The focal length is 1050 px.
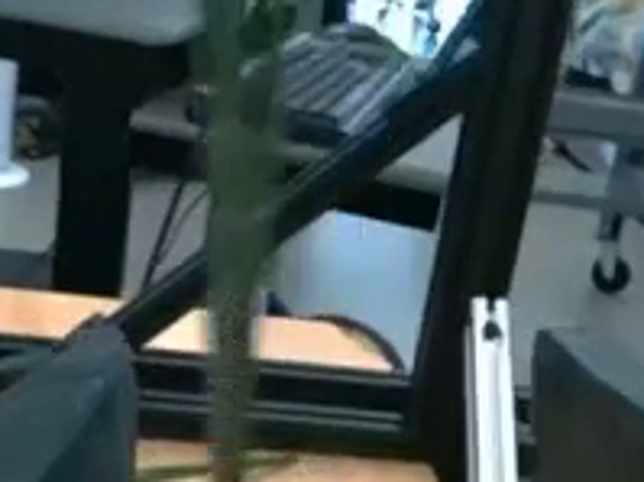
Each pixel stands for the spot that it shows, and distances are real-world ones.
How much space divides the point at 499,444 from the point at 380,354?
0.197m

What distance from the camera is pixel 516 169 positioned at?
563mm

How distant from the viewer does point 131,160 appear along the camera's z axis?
101.4 cm

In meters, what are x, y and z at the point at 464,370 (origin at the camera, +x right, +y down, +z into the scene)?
(0.076, 0.070, 0.581)

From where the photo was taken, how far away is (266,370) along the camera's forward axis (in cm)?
65.4

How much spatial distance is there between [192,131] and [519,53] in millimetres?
462

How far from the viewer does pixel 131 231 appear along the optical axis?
42.17 inches

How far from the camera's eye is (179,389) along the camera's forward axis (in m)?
0.621

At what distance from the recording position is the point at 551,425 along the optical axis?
10.6 cm

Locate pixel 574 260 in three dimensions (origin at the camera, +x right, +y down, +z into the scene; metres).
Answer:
(0.813, 0.061, 3.493)

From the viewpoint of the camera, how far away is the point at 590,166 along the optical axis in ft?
12.124

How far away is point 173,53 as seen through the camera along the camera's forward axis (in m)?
0.993

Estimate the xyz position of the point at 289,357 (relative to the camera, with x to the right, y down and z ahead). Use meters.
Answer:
(-0.023, 0.078, 0.711)

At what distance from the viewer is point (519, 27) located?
54.0cm
